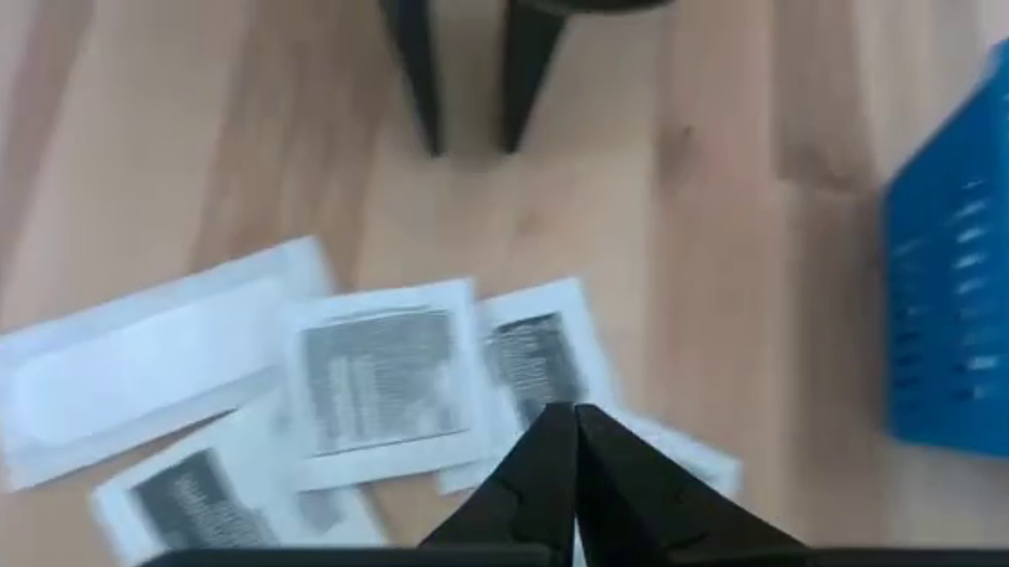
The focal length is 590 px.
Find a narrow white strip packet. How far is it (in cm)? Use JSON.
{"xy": [123, 371], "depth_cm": 15.1}
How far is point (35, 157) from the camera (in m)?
0.160
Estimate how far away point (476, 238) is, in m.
0.175
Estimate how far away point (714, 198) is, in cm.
19.1
